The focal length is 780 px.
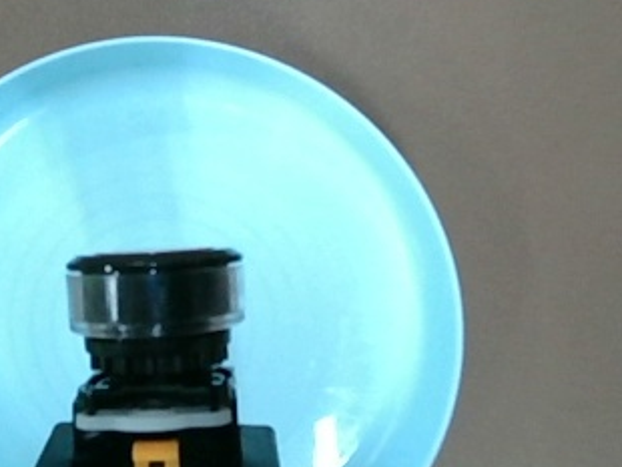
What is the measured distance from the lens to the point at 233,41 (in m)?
0.242

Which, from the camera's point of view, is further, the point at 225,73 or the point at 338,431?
the point at 338,431

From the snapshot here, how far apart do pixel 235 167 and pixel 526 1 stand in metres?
0.105

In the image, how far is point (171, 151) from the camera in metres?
0.243

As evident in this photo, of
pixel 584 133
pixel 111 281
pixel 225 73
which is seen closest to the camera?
pixel 111 281

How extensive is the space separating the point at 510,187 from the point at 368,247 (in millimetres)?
51

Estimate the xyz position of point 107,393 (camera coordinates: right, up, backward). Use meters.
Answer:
(-0.037, -0.029, -0.141)

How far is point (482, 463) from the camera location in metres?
0.276

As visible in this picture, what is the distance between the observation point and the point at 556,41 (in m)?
0.254

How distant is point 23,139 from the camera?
23.4 centimetres

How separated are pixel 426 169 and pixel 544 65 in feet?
0.161

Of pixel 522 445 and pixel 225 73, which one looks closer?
pixel 225 73

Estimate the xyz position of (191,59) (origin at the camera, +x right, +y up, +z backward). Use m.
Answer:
(-0.036, 0.053, -0.231)

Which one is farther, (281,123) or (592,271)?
(592,271)

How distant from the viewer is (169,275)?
143mm

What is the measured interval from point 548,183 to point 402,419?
90 millimetres

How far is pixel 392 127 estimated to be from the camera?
25.3 centimetres

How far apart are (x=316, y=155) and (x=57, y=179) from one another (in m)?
0.082

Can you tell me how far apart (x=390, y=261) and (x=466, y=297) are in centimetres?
3.1

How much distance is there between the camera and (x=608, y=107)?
259 millimetres

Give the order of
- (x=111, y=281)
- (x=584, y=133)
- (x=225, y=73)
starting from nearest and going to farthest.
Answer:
(x=111, y=281)
(x=225, y=73)
(x=584, y=133)

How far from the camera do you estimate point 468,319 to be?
26.7 cm

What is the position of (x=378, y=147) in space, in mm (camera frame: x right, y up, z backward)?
(20, 26, -237)
